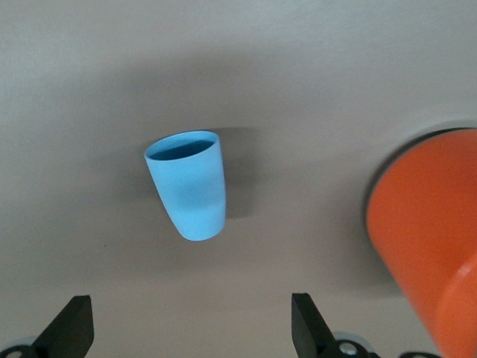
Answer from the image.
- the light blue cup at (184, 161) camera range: 31.8 centimeters
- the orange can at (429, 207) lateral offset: right by 19.1 centimeters
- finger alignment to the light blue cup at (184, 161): left by 1.6 centimeters, up by 5.5 centimeters
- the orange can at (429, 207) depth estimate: 28.1 centimeters
